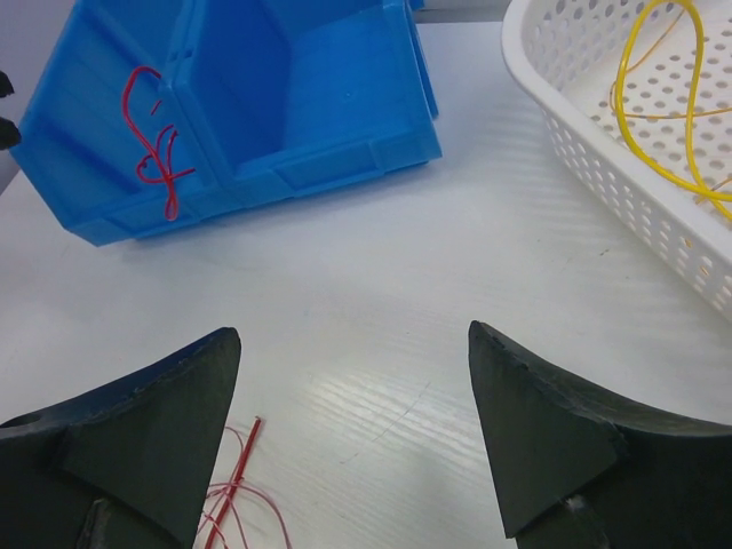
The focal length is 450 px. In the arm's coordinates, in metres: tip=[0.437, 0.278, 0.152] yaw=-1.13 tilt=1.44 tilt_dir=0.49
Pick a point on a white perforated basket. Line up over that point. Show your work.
White perforated basket: pixel (595, 150)
Spot straight below the gripper: (436, 422)
Error right in the image ≈ 0.097 m
Error up in the image ≈ 0.084 m
Image right, in the arm's axes = (cos(yaw), sin(yaw)) = (cos(-1.13), sin(-1.13)) = (0.427, -0.904)
Image up, in the arm's axes = (-sin(yaw), cos(yaw)) = (0.904, 0.427)
Move = error right × image right + error up × image up = 0.097 × (0.427, -0.904) + 0.084 × (0.904, 0.427) = (0.117, -0.052) m
Target = tip + move = (0.437, 0.278) + (0.117, -0.052) = (0.554, 0.226) m
Length of the move = √(0.117² + (-0.052)²) = 0.128 m
Lined up before moving (within 0.02 m)? 0.128 ≥ 0.02, so no
